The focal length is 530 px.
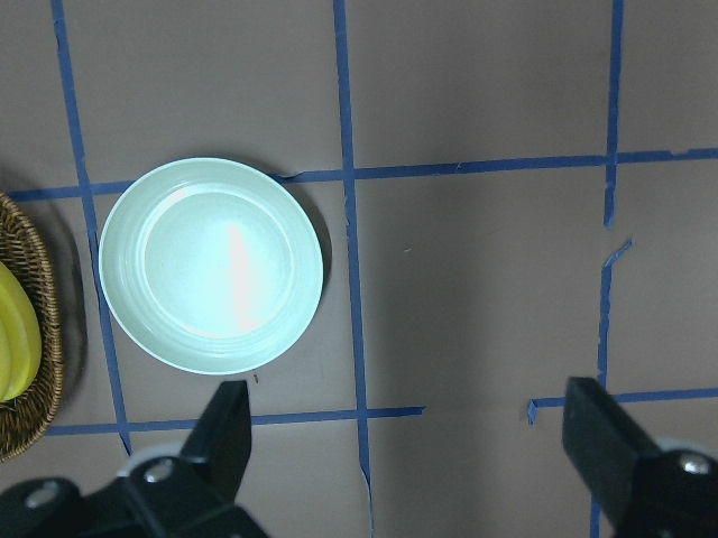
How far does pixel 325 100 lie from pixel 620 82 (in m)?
0.261

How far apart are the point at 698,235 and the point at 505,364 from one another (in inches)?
8.56

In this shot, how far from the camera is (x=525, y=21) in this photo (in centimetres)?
45.0

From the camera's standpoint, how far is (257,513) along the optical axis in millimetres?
543

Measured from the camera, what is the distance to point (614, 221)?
487mm

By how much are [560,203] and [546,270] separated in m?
0.064

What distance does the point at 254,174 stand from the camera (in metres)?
0.451

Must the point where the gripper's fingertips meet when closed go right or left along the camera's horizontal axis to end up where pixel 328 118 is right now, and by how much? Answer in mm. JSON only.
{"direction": "left", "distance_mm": 47}

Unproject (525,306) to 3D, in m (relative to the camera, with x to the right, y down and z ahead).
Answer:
(0.150, 0.038, 0.502)

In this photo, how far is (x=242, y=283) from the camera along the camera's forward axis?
0.487 m

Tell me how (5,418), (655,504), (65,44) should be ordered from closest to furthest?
(655,504)
(65,44)
(5,418)

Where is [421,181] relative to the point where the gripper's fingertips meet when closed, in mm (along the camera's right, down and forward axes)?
(37, -117, 316)

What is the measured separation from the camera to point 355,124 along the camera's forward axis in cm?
46.5

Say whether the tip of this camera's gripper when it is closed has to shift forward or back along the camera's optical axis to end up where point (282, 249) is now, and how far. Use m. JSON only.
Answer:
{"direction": "forward", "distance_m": 0.320}

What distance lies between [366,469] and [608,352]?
268mm

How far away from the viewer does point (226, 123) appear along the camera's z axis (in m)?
0.463

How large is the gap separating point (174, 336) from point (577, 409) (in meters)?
0.428

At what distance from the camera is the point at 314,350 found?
0.507m

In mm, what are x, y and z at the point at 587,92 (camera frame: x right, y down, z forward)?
(194, -154, 463)

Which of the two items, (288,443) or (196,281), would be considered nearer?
(196,281)

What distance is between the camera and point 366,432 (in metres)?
0.526

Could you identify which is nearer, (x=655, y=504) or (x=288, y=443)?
(x=655, y=504)

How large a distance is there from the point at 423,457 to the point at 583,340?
19.8 centimetres

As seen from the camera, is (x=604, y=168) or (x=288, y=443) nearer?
(x=604, y=168)

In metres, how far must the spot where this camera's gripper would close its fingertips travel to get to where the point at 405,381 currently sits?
0.365

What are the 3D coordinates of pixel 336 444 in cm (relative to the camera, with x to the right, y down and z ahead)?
(-3.2, 17.9, 52.8)

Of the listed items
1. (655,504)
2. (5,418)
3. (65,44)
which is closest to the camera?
(655,504)
